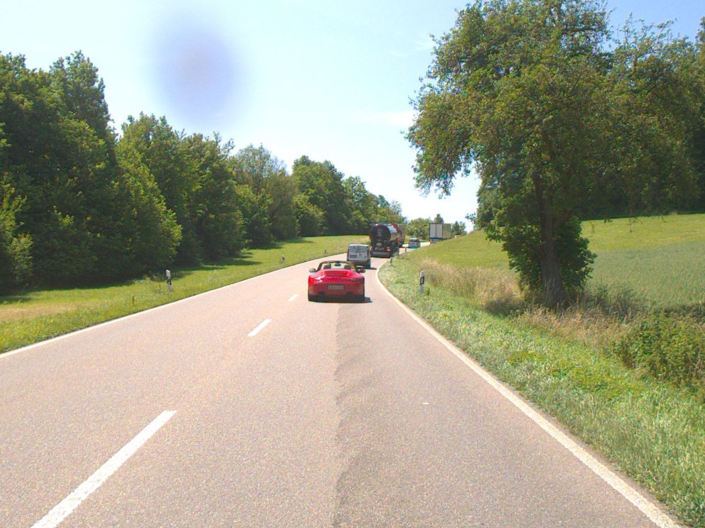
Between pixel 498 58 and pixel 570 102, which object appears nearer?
pixel 570 102

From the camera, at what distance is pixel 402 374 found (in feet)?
36.1

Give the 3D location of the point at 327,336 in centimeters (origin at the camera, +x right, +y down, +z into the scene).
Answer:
(-46, 129, 1612)

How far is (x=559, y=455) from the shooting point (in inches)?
263

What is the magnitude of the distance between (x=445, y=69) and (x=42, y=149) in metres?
51.1

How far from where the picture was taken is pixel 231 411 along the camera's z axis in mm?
8578

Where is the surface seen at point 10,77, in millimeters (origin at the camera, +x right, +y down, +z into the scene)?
(-28486, -14802, 72087)

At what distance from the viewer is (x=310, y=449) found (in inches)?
268

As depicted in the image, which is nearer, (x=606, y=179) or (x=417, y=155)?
(x=606, y=179)

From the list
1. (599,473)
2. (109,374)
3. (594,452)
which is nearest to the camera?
(599,473)

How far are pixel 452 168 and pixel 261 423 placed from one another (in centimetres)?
2129

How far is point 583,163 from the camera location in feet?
84.5

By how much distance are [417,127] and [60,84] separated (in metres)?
58.9

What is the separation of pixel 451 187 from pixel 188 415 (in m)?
24.6

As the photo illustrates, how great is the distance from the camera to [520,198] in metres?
29.5

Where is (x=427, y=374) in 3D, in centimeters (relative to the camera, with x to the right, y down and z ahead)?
(96, 136, 1118)

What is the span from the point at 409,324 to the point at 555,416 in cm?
1099

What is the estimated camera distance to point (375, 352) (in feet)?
44.7

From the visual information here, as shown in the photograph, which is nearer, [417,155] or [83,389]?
[83,389]

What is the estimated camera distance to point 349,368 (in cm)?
1170

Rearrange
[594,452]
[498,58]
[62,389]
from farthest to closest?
1. [498,58]
2. [62,389]
3. [594,452]

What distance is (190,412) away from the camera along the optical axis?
846 cm

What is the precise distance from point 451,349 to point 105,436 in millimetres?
7631
